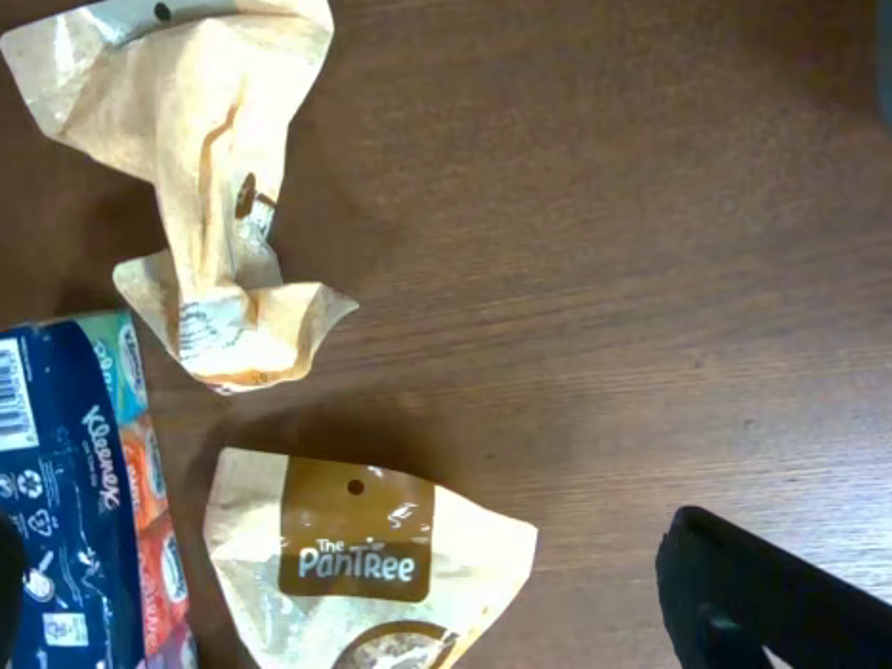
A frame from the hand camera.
The photo places the tan paper packet at (373,570) at a depth of 27.8 cm.
In the plane at right angles to the fingers, the tool must move to align with the tan paper packet at (373,570) by 0.6 cm right and 14.9 cm down.
